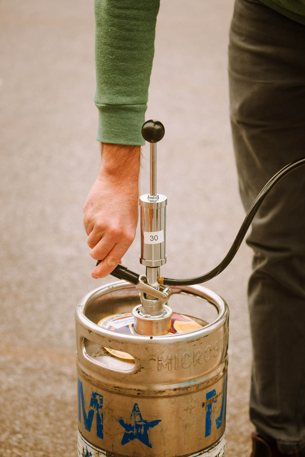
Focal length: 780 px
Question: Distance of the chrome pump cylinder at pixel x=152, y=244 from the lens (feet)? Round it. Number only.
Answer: 4

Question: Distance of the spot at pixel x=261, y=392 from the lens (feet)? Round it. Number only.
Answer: 5

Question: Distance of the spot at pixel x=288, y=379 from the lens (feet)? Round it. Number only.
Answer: 5

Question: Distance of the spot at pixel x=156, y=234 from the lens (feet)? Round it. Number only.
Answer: 4

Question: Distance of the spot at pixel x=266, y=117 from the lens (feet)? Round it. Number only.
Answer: 5

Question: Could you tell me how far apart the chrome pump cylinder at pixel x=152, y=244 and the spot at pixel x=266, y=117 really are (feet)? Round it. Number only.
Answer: 1

